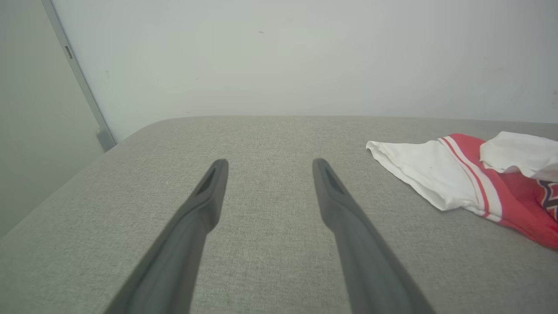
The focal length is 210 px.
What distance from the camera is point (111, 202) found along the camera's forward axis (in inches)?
10.65

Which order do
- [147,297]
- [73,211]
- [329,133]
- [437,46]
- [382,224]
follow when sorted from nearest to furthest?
1. [147,297]
2. [382,224]
3. [73,211]
4. [329,133]
5. [437,46]

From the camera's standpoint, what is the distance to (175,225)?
6.8 cm

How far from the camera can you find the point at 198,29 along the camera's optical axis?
1.893ft

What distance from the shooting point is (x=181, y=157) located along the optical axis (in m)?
0.342

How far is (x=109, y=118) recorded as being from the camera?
2.531 feet

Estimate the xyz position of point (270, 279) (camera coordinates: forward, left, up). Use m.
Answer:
(0.183, 0.005, -0.111)

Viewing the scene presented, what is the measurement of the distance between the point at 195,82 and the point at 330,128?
46.7cm

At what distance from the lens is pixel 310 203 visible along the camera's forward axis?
0.243 metres

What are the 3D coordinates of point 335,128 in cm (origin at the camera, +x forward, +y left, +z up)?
(40.4, -11.1, 4.3)

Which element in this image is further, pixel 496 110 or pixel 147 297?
pixel 496 110

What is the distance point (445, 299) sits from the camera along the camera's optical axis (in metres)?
0.162

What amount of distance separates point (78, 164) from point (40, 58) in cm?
32.9

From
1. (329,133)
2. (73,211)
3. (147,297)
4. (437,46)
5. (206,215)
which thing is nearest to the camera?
(147,297)

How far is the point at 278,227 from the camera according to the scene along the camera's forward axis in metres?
0.221

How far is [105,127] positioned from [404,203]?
3.162 feet

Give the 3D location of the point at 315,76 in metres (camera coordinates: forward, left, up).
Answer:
(0.610, -0.112, 0.212)

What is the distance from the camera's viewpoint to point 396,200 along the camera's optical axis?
0.787 feet

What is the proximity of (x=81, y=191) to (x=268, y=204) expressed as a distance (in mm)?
275

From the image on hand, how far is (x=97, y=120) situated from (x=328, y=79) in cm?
80.5

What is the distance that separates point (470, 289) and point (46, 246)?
421mm

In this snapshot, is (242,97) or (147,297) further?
(242,97)
